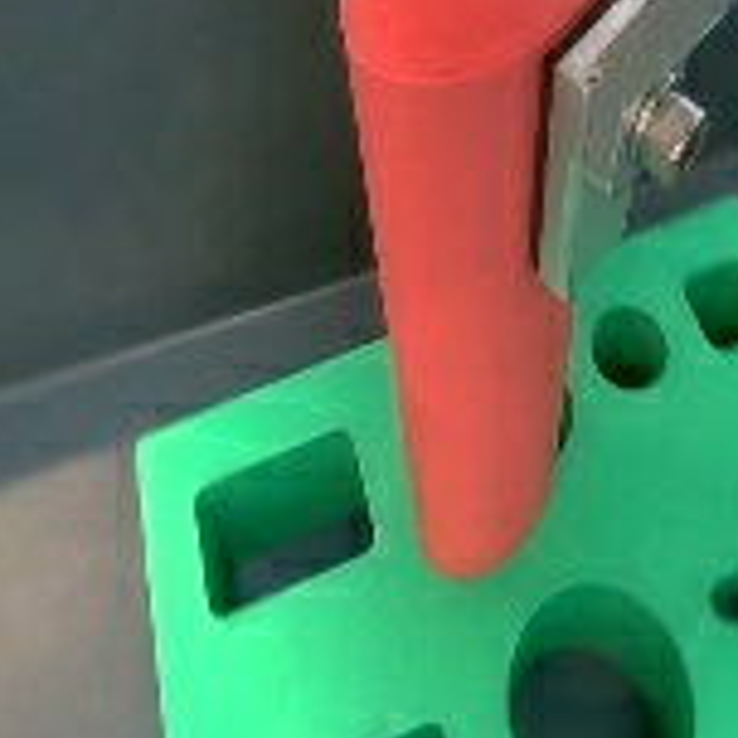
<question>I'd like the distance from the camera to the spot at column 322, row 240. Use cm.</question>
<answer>32.6</answer>
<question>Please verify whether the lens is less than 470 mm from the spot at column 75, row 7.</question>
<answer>yes</answer>
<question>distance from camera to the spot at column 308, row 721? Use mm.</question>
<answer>217</answer>
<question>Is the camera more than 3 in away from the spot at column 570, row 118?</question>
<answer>yes</answer>
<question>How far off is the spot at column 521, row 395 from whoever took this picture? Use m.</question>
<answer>0.158</answer>
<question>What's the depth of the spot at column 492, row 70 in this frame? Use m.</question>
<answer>0.102</answer>
